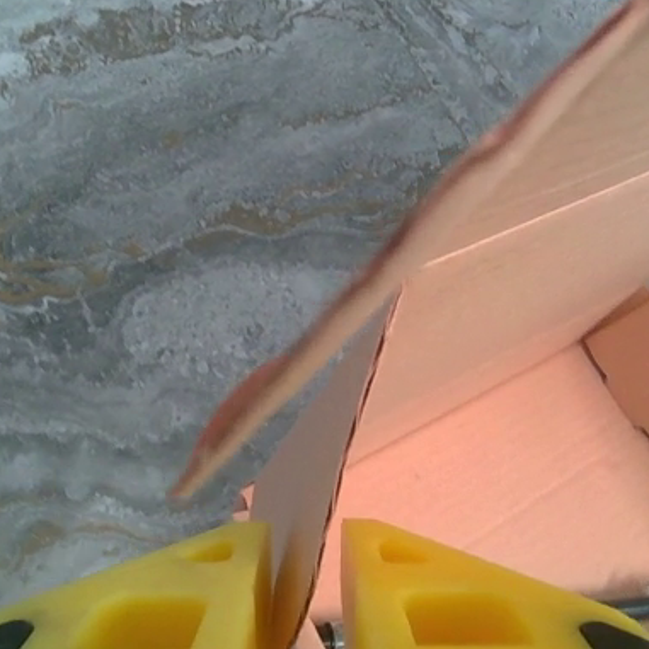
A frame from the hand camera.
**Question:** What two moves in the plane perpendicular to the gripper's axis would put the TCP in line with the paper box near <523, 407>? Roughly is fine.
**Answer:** 8 centimetres right, 6 centimetres down

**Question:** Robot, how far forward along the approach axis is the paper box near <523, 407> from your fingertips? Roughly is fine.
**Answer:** 12 centimetres

